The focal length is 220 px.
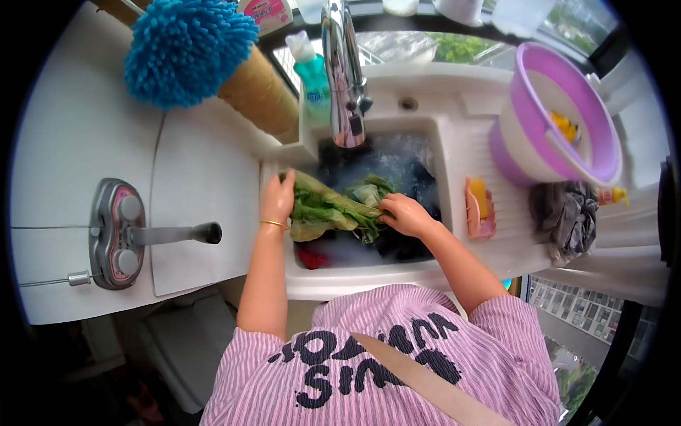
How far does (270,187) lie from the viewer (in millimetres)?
410

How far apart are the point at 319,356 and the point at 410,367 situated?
110mm

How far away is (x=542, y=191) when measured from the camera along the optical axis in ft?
1.415

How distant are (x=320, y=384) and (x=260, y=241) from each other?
0.273m

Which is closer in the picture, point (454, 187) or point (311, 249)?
point (454, 187)

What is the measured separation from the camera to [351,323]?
1.127ft

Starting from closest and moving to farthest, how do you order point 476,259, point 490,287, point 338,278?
point 490,287, point 476,259, point 338,278

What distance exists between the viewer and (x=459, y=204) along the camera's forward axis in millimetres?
509

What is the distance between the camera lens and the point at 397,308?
0.329 metres

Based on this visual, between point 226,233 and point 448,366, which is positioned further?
point 226,233

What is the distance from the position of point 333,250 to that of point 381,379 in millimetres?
445

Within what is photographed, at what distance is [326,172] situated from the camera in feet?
2.097

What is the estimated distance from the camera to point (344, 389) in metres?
0.172

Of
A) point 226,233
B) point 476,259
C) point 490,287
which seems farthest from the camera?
point 226,233

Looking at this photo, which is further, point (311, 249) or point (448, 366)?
point (311, 249)

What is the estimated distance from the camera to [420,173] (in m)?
0.596

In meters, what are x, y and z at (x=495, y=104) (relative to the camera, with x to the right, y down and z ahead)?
(0.477, -0.339, 0.497)

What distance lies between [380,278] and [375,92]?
0.524 meters

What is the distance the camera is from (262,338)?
0.304 meters

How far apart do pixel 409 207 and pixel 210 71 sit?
469 mm

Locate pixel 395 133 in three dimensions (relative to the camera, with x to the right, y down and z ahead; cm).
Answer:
(15.2, -23.5, 60.1)

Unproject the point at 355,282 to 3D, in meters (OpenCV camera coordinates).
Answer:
(0.032, 0.182, 0.554)

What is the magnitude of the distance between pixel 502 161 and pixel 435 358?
0.559 m
